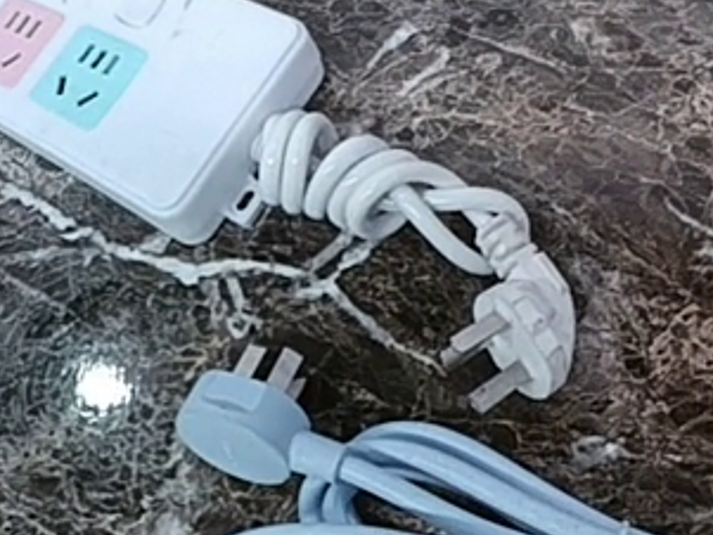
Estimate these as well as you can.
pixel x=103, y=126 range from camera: 251mm
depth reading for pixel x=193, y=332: 257mm
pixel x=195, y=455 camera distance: 244mm
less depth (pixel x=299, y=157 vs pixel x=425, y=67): pixel x=299, y=157
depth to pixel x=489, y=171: 257mm
